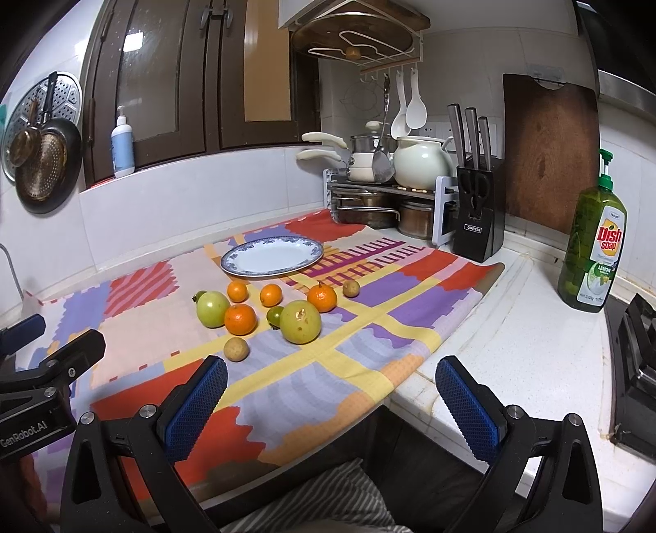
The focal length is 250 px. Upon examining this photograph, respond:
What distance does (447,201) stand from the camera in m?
0.527

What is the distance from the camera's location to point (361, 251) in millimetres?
548

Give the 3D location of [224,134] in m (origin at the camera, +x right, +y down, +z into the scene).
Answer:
(-0.307, -0.421, 0.587)

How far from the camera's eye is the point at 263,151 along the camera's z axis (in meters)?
0.623

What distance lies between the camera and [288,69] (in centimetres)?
61.6

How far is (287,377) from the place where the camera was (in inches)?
9.35

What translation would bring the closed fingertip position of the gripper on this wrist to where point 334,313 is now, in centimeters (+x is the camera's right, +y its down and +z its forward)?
(0.2, 0.5, 21.0)

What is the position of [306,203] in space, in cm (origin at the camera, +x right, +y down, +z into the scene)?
(-7.9, -24.9, 77.6)

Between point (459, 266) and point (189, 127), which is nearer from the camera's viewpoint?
point (459, 266)

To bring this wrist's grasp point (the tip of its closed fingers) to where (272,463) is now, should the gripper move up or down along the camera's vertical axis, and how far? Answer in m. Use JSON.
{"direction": "down", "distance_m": 0.097}

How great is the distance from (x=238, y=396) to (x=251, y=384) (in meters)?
0.019

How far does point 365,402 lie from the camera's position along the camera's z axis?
197 millimetres

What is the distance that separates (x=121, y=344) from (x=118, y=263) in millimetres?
328

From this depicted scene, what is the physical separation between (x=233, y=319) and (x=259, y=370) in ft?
0.257

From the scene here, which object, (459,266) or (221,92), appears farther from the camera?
(221,92)

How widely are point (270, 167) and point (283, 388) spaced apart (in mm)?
621

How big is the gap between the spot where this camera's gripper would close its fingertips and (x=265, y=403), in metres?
0.123

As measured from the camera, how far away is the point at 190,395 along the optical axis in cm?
7.5

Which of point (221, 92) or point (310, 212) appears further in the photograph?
point (310, 212)

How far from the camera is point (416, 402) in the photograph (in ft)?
0.680

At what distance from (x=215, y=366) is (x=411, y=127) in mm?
703

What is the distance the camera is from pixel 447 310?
11.75 inches

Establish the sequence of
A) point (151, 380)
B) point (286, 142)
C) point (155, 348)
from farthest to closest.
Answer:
point (286, 142) → point (155, 348) → point (151, 380)

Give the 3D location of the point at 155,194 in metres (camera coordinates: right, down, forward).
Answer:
(-0.432, -0.214, 0.481)

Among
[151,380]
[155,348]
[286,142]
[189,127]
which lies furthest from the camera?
[286,142]

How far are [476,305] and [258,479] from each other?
343mm

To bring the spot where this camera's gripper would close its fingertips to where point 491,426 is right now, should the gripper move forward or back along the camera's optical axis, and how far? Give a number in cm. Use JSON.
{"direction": "back", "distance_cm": 7.2}
